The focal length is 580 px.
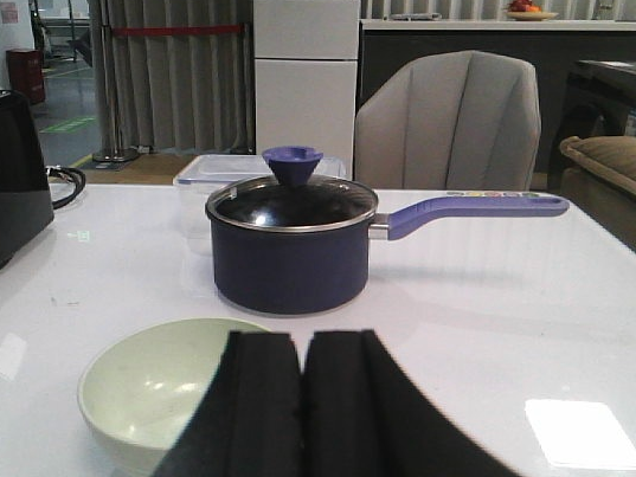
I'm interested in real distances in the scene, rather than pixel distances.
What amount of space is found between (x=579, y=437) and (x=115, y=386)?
1.041ft

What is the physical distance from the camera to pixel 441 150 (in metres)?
1.630

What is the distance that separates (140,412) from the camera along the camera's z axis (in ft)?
1.380

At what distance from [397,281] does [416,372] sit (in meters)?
0.164

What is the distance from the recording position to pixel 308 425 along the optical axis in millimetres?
90

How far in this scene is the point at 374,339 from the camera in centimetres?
11.2

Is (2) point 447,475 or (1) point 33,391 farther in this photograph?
(1) point 33,391

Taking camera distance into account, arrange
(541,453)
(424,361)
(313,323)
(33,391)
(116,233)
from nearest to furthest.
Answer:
(541,453) < (33,391) < (424,361) < (313,323) < (116,233)

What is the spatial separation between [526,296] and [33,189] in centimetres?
56.7

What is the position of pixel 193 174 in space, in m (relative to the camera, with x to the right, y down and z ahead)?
(-0.154, -0.079, 0.711)

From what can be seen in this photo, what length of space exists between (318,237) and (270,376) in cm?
41.7

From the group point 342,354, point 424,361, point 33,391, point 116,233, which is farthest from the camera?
point 116,233

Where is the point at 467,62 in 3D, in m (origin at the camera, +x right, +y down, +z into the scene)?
(0.404, -0.479, 1.593)

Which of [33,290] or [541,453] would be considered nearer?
[541,453]

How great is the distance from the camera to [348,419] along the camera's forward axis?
0.091m

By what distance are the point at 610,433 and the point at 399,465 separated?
0.396 metres

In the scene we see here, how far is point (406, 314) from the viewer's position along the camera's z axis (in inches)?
22.06

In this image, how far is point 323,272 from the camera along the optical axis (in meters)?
0.537

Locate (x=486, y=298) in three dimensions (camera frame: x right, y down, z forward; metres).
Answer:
(0.167, 0.060, 0.593)

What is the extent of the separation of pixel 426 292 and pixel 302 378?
514mm

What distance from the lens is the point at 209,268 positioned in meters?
0.648

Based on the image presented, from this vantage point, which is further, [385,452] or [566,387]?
[566,387]

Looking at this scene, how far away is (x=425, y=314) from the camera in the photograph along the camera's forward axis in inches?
22.10
